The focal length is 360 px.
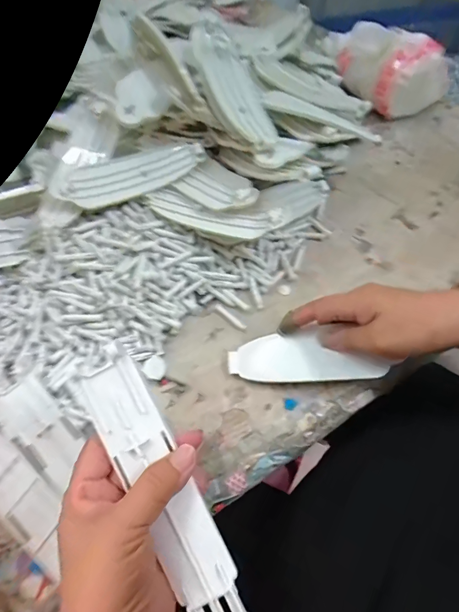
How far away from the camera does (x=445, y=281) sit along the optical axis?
15.78 inches

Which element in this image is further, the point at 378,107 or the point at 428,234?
the point at 378,107

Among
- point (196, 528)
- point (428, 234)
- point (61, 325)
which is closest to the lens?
point (196, 528)

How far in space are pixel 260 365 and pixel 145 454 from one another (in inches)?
5.72

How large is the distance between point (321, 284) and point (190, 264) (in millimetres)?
144

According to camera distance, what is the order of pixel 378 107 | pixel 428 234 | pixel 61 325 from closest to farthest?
1. pixel 61 325
2. pixel 428 234
3. pixel 378 107

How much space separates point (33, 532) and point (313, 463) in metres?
0.260

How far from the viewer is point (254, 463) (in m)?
0.309

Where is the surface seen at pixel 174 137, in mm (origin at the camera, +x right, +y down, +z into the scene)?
(-64, -194, 416)

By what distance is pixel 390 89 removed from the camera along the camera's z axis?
21.84 inches

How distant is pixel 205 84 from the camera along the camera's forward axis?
39.7 cm

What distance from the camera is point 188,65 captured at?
40.6 centimetres

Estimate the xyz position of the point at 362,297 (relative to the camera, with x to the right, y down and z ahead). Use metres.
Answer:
(0.105, -0.007, 0.286)

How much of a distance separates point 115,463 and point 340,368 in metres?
0.198

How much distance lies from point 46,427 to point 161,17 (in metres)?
0.822

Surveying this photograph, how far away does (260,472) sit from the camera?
30.7cm

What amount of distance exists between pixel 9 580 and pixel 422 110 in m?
0.796

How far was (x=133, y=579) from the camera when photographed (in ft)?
0.602

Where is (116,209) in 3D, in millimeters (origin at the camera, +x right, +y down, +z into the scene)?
(-124, -106, 397)

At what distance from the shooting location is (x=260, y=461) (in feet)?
1.018

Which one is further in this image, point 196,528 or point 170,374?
point 170,374

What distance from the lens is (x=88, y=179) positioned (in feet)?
1.300
